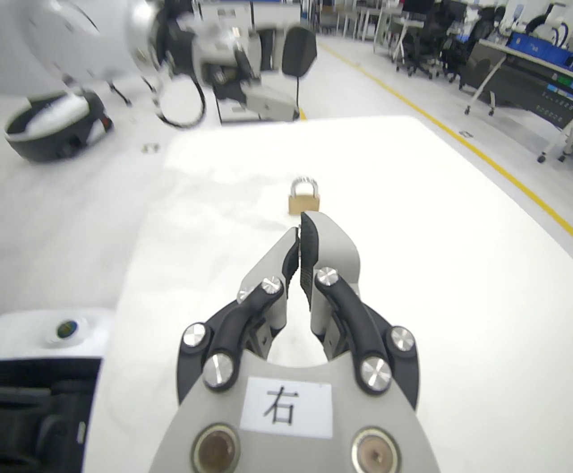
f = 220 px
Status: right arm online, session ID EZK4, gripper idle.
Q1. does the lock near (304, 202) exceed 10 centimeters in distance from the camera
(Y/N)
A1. Y.

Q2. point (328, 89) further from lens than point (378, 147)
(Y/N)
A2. Y.

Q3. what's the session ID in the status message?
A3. The session ID is EZK4.

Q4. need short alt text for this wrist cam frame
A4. Robot gripper facing a padlock on a white table

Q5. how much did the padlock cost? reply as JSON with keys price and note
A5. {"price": null, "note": "can't tell the price from the photo"}

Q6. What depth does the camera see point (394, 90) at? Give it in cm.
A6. 301.4 centimeters.

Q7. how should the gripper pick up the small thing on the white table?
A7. Gently pinch its body sides

